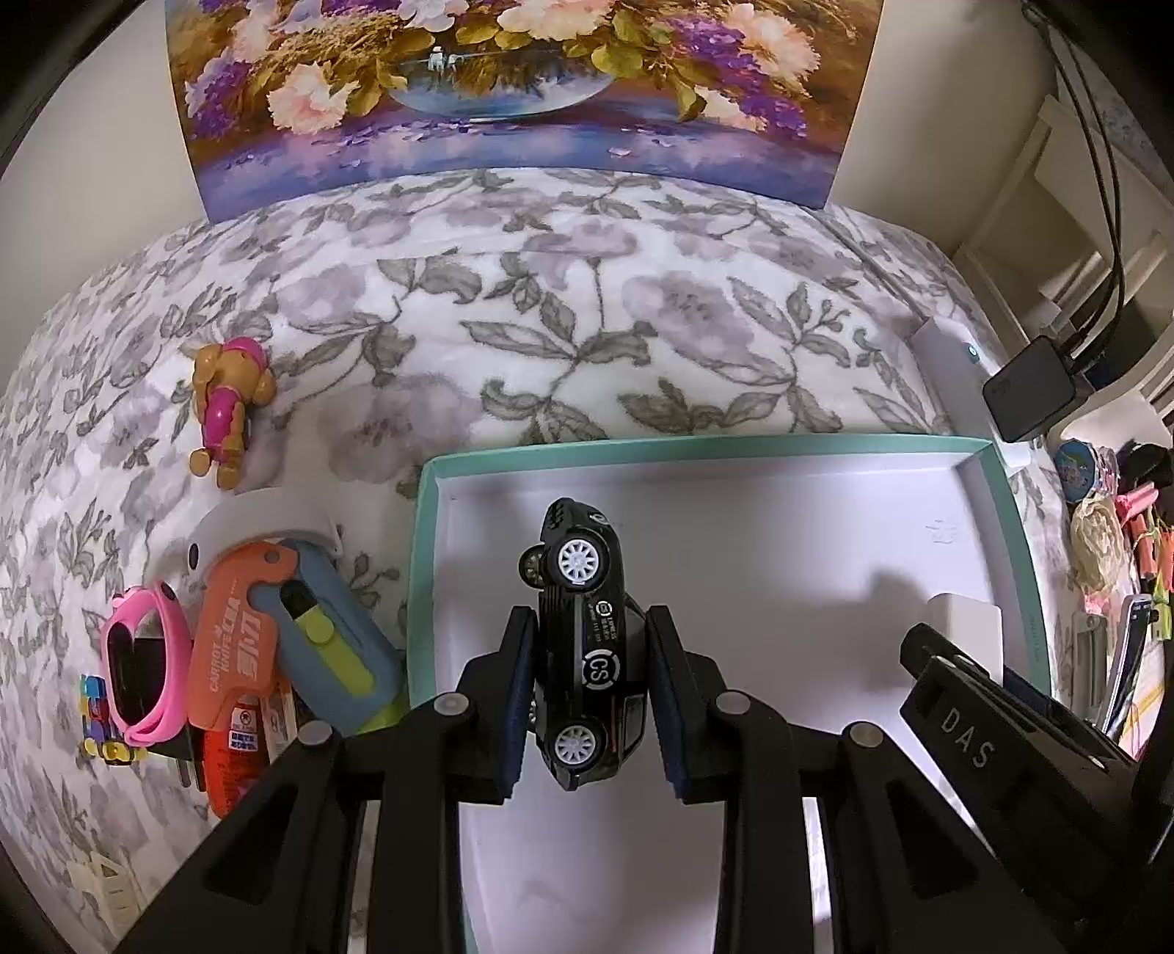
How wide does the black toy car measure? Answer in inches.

1.0 inches

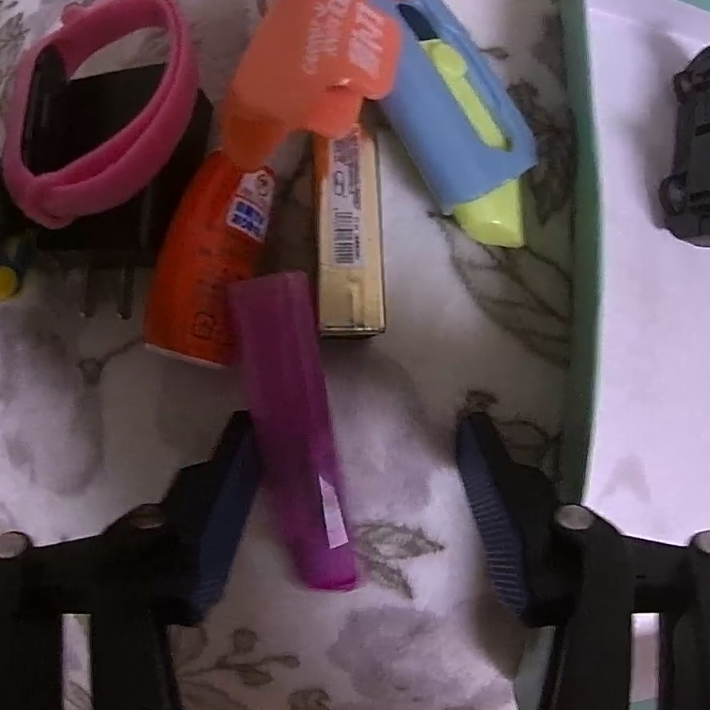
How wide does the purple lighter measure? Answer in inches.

0.7 inches

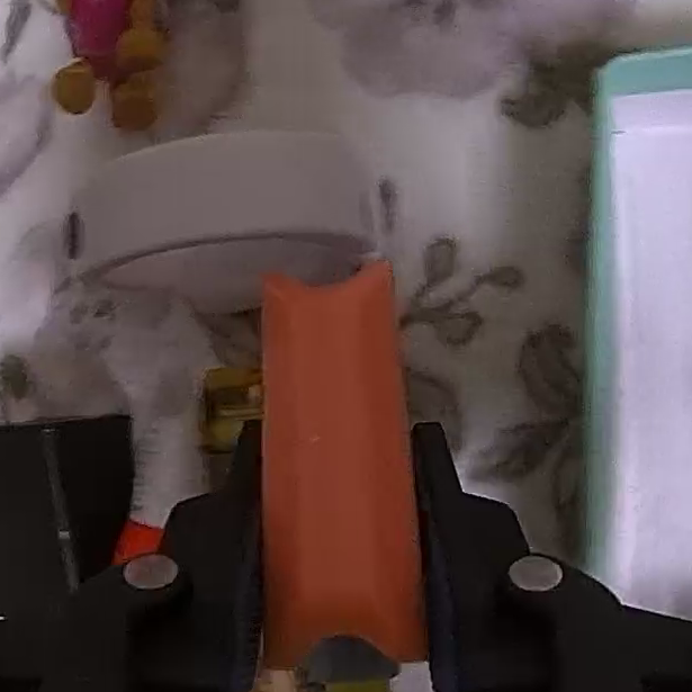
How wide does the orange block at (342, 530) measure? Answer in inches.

0.8 inches

